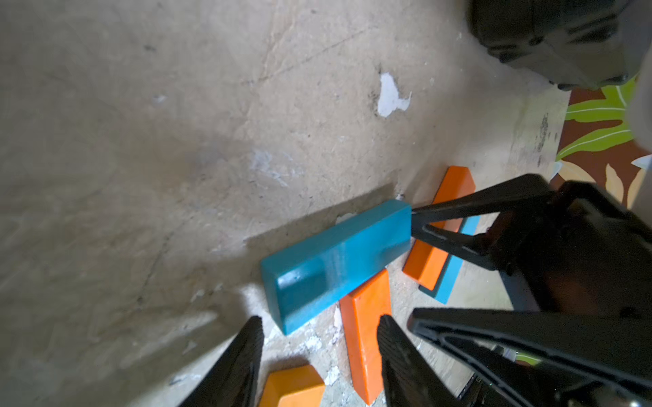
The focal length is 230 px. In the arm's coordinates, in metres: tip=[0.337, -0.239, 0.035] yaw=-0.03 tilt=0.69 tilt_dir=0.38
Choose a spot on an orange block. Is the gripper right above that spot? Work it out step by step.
Orange block: at (367, 334)
Where the gripper would land: (311, 316)
Error right in the picture ≈ 0.040 m
Error up in the picture ≈ -0.032 m
Picture right, in the arm's axes = (cos(yaw), sin(yaw)) = (cos(-0.03), sin(-0.03)) = (1.000, -0.030)
Picture up, in the arm's axes = (-sin(yaw), cos(yaw)) = (0.030, 1.000)
Move = error right · picture right + error up · picture up = 0.040 · (1.000, -0.030) + (-0.032) · (0.030, 1.000) = (0.039, -0.033) m
New position = tip + move = (0.337, -0.239) + (0.039, -0.033) = (0.376, -0.272) m
Length of the move = √(0.039² + (-0.033)²) = 0.051 m
Lined up (within 0.02 m)? 0.051 ≥ 0.02, so no
